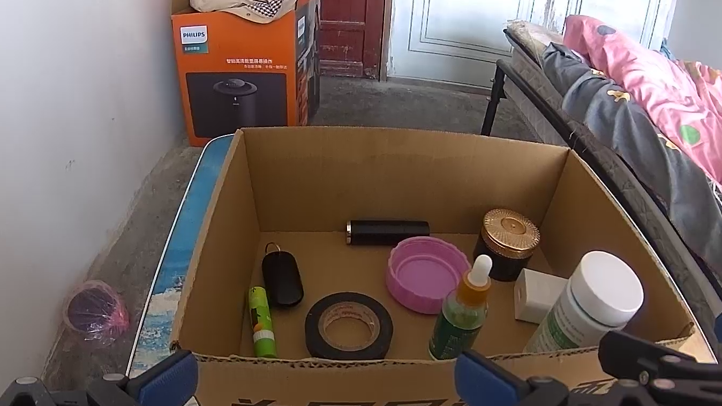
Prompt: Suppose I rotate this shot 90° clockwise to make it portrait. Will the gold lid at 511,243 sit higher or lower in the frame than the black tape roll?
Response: Lower

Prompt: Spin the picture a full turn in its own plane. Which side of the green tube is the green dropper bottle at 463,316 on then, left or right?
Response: Right

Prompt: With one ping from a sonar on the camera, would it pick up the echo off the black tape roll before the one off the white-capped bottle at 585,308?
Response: No

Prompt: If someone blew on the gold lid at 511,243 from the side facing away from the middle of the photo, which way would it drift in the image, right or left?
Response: Left

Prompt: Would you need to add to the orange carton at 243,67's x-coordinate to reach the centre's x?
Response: Yes

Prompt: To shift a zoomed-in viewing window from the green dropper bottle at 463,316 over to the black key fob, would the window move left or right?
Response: Left

